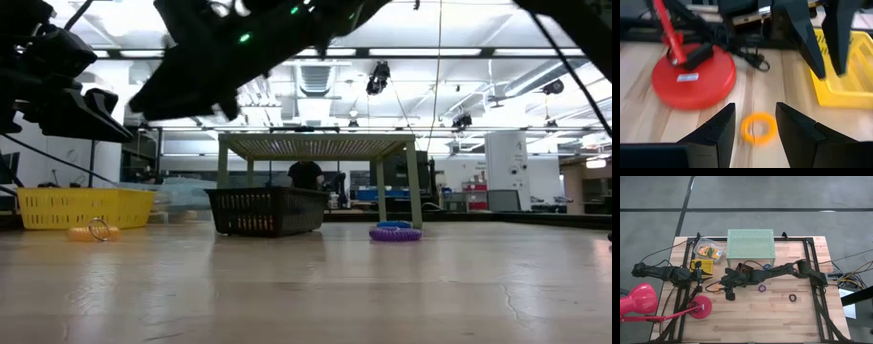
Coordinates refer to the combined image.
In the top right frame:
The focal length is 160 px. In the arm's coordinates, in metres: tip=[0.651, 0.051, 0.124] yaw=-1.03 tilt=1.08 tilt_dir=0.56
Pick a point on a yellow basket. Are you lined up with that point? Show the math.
Yellow basket: at (856, 71)
Where the gripper would land if lowered straight down: (755, 160)
Gap right in the picture ≈ 0.200 m
Gap up in the picture ≈ 0.155 m
Picture right, in the arm's axes = (cos(yaw), sin(yaw)) = (cos(-1.03), sin(-1.03)) = (0.515, -0.857)
Picture up, in the arm's axes = (-sin(yaw), cos(yaw)) = (0.857, 0.515)
Move = gap right × picture right + gap up × picture up = 0.200 × (0.515, -0.857) + 0.155 × (0.857, 0.515) = (0.236, -0.092) m
Target = tip + move = (0.651, 0.051) + (0.236, -0.092) = (0.887, -0.041) m
Length of the move = √(0.236² + (-0.092)²) = 0.253 m
Lined up (within 0.02 m)? 0.253 ≥ 0.02, so no
